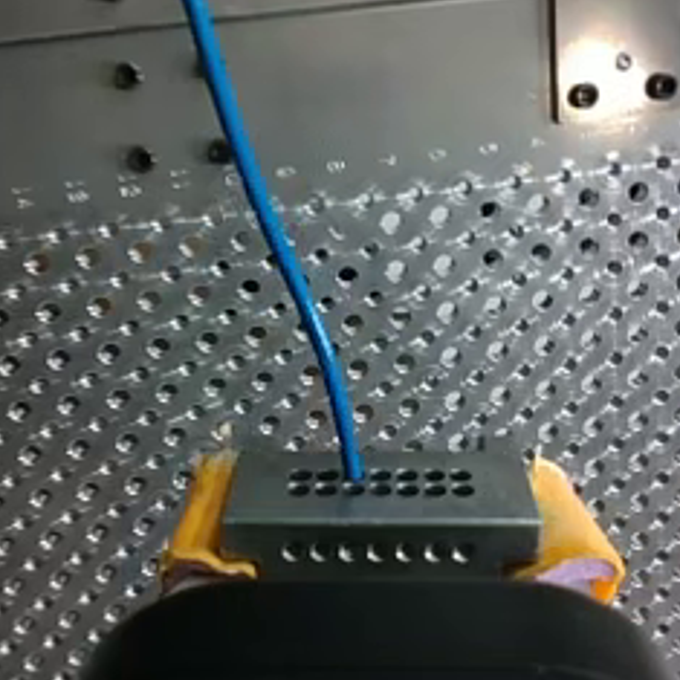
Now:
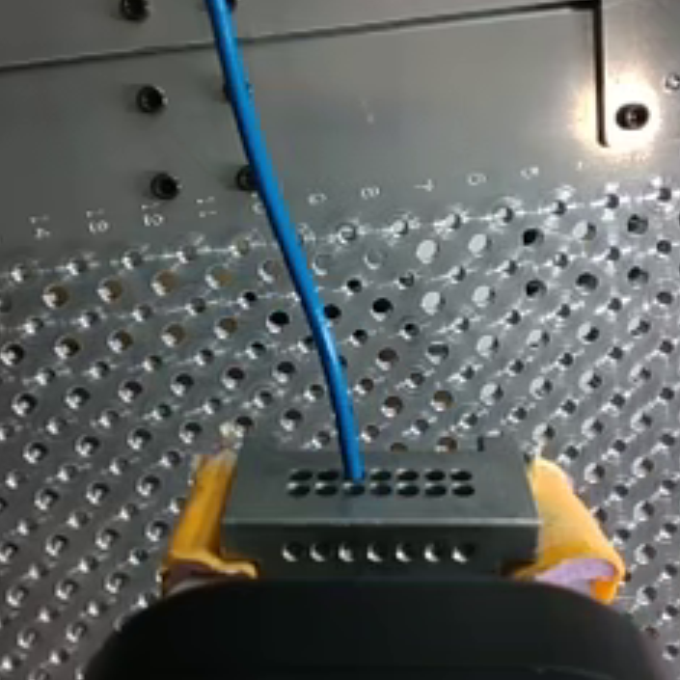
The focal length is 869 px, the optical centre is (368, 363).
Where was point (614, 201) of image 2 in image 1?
[567, 175]
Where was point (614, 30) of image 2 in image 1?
[568, 12]
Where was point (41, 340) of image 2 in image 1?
[24, 304]
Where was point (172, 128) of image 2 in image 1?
[147, 104]
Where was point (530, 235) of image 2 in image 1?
[489, 208]
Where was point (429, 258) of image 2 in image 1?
[393, 229]
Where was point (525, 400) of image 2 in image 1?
[484, 364]
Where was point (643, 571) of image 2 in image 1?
hidden
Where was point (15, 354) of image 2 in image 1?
[0, 318]
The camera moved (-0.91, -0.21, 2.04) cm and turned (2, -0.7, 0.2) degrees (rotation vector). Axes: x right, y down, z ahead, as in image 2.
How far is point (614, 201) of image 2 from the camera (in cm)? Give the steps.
Same point in image 1: (567, 175)
Lens distortion: small
Corrected for the turn = (567, 175) rotated by (-2, 0.7, -0.2) degrees = (576, 205)
Shift in x = 576 - 614 = -38 px
Pixels from centre = 576 - 368 = 208 px
Depth = (focal length · move right - pixels from centre · move ahead) / shift = (869 · (-0.91) - 208 · 2.04) / (-38) = (-790.79 - 424.32) / (-38) = -1215.11 / (-38) = 32.0 cm
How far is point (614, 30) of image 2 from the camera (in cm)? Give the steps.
Same point in image 1: (568, 12)
Lens distortion: small
Corrected for the turn = (568, 12) rotated by (-2, 0.7, -0.2) degrees = (575, 45)
Shift in x = 575 - 614 = -39 px
Pixels from centre = 575 - 368 = 207 px
Depth = (focal length · move right - pixels from centre · move ahead) / shift = (869 · (-0.91) - 207 · 2.04) / (-39) = (-790.79 - 422.28) / (-39) = -1213.07 / (-39) = 31.1 cm
